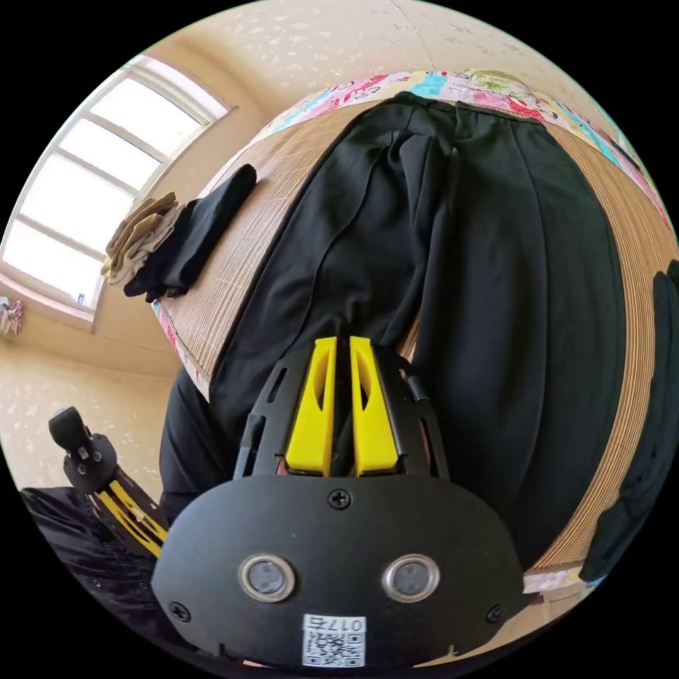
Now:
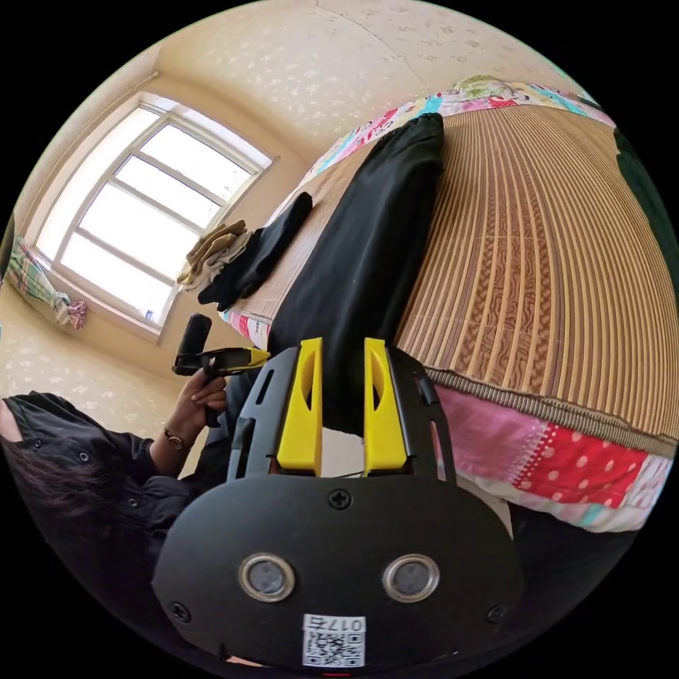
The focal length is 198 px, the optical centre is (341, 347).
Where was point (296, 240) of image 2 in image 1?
[228, 232]
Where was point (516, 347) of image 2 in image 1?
hidden
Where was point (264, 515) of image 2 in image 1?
on the gripper
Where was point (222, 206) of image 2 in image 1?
[162, 163]
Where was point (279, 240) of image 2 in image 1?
[209, 233]
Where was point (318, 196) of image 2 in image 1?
[264, 169]
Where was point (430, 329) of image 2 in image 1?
hidden
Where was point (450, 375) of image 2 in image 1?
hidden
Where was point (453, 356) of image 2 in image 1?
hidden
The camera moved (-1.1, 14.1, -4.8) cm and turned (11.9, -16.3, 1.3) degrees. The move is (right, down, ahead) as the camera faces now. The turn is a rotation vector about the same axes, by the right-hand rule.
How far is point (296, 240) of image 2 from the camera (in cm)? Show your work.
Match in image 1: (228, 232)
Lens distortion: too large to triangulate
Estimated depth ≈ 52.1 cm
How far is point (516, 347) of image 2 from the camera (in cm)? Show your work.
Match in image 1: hidden, so can't triangulate
Estimated depth ≈ 11.0 cm
